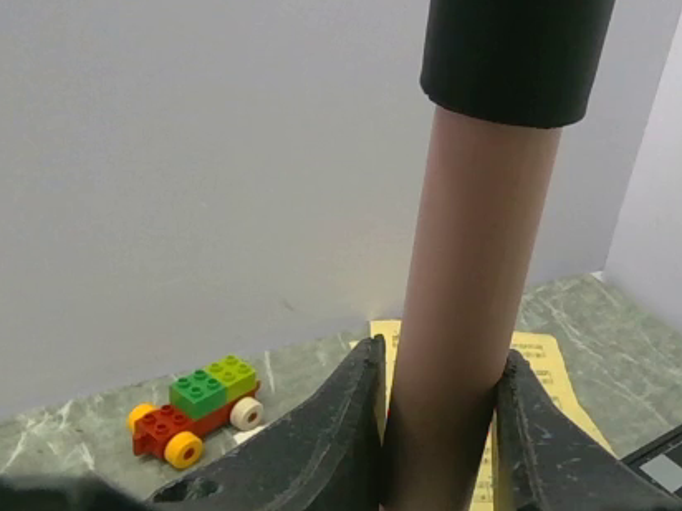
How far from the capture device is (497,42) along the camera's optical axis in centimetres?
9.4

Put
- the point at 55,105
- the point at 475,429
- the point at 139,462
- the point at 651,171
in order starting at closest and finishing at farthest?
1. the point at 475,429
2. the point at 55,105
3. the point at 139,462
4. the point at 651,171

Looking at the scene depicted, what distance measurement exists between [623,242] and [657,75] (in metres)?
0.229

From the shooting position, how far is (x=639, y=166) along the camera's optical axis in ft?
2.954

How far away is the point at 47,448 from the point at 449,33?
1.926 feet

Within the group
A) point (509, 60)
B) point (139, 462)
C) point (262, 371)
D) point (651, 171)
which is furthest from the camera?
point (651, 171)

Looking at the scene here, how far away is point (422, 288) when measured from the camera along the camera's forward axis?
116mm

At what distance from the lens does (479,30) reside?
0.310 ft

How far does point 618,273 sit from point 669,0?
36.5 cm

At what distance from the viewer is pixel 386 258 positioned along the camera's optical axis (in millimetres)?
766

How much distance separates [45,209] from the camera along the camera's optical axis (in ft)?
1.894

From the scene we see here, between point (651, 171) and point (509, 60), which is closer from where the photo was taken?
point (509, 60)

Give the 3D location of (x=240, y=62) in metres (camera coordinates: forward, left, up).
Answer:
(0.594, 0.076, 0.153)

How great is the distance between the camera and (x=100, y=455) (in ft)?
1.966

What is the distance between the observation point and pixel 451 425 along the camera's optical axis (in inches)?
4.91

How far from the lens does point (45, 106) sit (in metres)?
0.545

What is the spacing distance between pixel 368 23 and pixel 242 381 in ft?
1.065

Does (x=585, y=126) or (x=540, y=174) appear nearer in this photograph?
(x=540, y=174)

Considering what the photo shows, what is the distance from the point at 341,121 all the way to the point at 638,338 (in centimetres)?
44.7

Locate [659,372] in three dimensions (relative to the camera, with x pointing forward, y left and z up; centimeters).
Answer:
(75.5, -35.8, -13.3)

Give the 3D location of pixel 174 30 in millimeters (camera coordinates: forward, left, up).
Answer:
(561, 118, 165)

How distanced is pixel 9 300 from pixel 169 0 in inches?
10.11

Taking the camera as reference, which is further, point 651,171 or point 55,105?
point 651,171
